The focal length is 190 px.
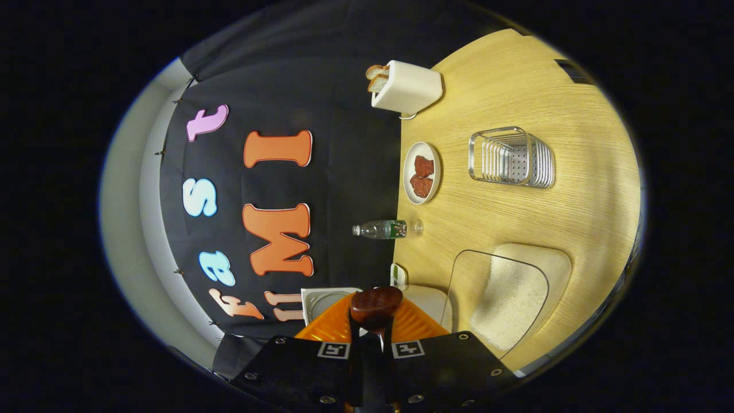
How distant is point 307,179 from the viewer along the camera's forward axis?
67.0cm

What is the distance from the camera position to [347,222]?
2.423 ft

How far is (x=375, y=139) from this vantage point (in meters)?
0.687

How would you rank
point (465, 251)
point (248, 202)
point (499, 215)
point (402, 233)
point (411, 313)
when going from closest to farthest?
1. point (411, 313)
2. point (499, 215)
3. point (465, 251)
4. point (402, 233)
5. point (248, 202)

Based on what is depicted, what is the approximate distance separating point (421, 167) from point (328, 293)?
0.533m

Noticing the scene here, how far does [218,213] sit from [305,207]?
41.6 centimetres

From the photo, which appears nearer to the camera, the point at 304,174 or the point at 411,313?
the point at 411,313

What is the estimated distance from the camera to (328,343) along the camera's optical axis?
6.6 cm

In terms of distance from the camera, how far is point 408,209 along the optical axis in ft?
2.180

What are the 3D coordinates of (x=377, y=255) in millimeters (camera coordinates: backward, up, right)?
(-794, -230, 41)

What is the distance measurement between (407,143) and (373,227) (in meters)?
0.372

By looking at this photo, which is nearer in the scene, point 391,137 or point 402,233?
point 402,233

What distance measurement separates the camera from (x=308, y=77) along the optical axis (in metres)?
0.560

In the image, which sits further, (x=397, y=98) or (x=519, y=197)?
(x=397, y=98)

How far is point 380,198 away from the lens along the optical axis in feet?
2.451

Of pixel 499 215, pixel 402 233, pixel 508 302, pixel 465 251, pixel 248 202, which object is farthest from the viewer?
pixel 248 202

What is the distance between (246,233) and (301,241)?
0.252m

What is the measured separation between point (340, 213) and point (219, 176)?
57.4cm

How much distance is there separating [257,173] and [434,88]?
0.690 meters

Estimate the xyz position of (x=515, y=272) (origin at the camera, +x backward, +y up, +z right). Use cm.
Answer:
(-20.4, -11.2, 23.5)

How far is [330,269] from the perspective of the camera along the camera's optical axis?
2.468ft

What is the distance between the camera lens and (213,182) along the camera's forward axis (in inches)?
22.43

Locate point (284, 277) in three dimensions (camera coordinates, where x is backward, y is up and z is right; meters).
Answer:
(-0.707, -0.341, -0.373)
